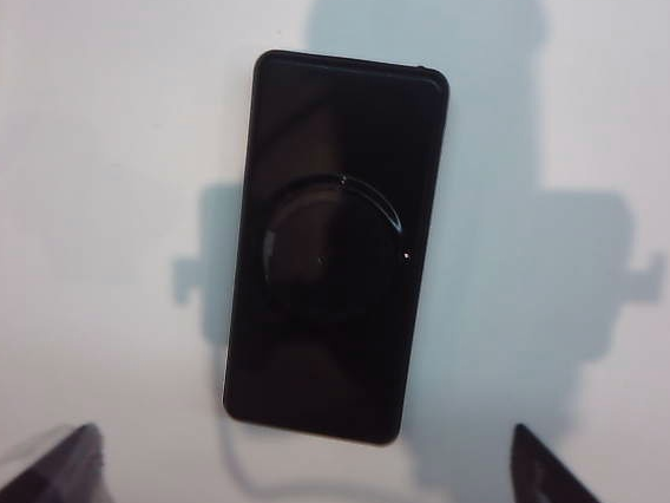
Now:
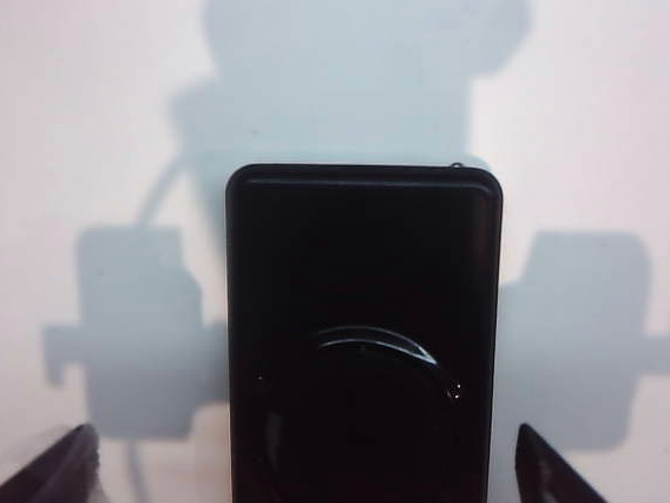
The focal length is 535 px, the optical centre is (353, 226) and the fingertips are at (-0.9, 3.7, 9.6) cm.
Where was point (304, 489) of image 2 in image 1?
[286, 292]
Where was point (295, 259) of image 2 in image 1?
[297, 122]
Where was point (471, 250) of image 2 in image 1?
[421, 130]
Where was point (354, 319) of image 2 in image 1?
[336, 169]
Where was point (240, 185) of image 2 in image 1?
[264, 64]
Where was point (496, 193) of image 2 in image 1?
[444, 89]
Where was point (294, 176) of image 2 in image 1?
[302, 60]
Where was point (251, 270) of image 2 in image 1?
[265, 128]
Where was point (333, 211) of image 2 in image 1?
[326, 89]
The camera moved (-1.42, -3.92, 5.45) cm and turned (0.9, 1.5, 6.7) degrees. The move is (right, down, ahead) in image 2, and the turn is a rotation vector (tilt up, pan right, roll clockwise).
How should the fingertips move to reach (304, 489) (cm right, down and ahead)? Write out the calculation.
Same point in image 1: (286, 292)
Lens distortion: small
With the camera's turn undone = (286, 292) rotated by (-0.9, -1.5, -6.7) degrees = (280, 309)
Disparity in y = 309 - 489 = -180 px
Pixels from centre = 309 - 226 = 83 px
Depth = (focal length · move down - pixels from centre · move ahead) / disparity = (535 · (-3.92) - 83 · 5.45) / (-180) = (-2097.2 - 452.35) / (-180) = -2549.55 / (-180) = 14.2 cm
Right of the camera = (x - centre x) · depth / focal length = (304 - 353) · 14.2 / 535 = -1.3 cm
Down from the camera = (y - centre y) · depth / focal length = (489 - 226) · 14.2 / 535 = 7.0 cm
Offset = (right, down, depth) - fingertips = (-1.3, 7.0, 14.2) - (-0.9, 3.7, 9.6) = (-0.4, 3.3, 4.6) cm
Is that point where the fingertips would close? no
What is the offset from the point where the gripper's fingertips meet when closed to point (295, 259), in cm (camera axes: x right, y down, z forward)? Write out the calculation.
Same point in image 1: (297, 122)
Lens distortion: small
With the camera's turn undone = (297, 122) rotated by (-0.9, -1.5, -6.7) degrees = (272, 138)
Disparity in y = 138 - 259 = -121 px
Pixels from centre = 138 - 226 = -88 px
Depth = (focal length · move down - pixels from centre · move ahead) / disparity = (535 · (-3.92) - (-88) · 5.45) / (-121) = (-2097.2 - (-479.6)) / (-121) = -1617.6 / (-121) = 13.4 cm
Right of the camera = (x - centre x) · depth / focal length = (295 - 353) · 13.4 / 535 = -1.5 cm
Down from the camera = (y - centre y) · depth / focal length = (259 - 226) · 13.4 / 535 = 0.8 cm
Offset = (right, down, depth) - fingertips = (-1.5, 0.8, 13.4) - (-0.9, 3.7, 9.6) = (-0.6, -2.9, 3.8) cm
Is that point where the fingertips would close? no
